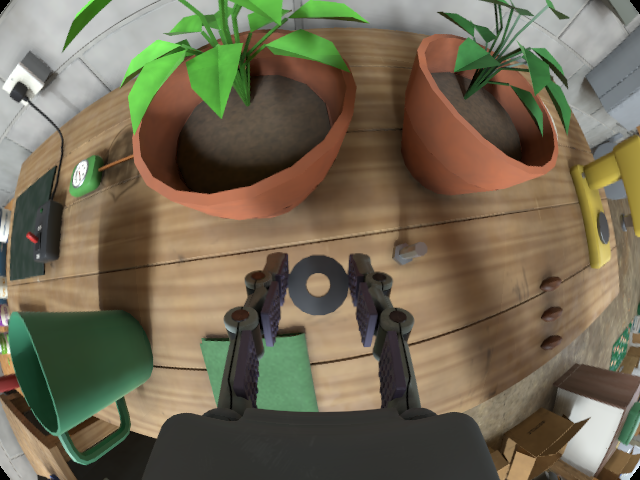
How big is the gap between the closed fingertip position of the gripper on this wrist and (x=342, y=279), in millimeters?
20

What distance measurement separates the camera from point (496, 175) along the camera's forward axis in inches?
5.24

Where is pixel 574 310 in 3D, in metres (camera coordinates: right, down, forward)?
(0.430, 0.119, 0.217)

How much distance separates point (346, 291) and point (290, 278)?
37 mm

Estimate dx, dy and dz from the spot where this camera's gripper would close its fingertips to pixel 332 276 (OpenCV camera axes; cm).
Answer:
(0.9, -0.2, 1.3)

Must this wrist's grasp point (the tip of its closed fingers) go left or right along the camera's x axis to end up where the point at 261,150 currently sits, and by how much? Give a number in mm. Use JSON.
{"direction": "left", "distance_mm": 40}

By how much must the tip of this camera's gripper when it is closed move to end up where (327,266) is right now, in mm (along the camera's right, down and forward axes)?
(6, -8, 14)

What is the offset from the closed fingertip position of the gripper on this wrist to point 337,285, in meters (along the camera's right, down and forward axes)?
(0.012, 0.004, 0.012)

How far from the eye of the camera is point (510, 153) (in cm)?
16.1

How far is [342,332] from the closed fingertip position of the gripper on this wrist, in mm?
103

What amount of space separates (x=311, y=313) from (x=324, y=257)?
0.123ft

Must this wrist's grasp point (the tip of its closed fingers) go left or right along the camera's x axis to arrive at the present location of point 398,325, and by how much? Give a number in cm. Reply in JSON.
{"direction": "right", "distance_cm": 3.2}

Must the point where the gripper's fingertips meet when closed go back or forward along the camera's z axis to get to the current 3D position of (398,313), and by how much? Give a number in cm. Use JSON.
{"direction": "back", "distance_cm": 4.5}

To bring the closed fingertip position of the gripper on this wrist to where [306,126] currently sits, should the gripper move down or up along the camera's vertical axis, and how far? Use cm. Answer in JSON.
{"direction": "up", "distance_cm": 10.8}

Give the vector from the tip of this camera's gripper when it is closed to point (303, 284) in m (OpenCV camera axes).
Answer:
(-0.010, 0.003, 0.012)

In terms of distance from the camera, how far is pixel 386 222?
0.765ft

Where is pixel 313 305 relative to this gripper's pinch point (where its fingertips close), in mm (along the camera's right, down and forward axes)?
(-3, 17, 10)

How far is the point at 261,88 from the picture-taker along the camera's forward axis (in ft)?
0.54

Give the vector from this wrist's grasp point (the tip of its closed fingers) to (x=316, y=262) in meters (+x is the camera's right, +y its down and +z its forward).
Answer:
(-0.001, -0.011, 0.014)

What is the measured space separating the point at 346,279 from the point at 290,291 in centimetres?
3.7
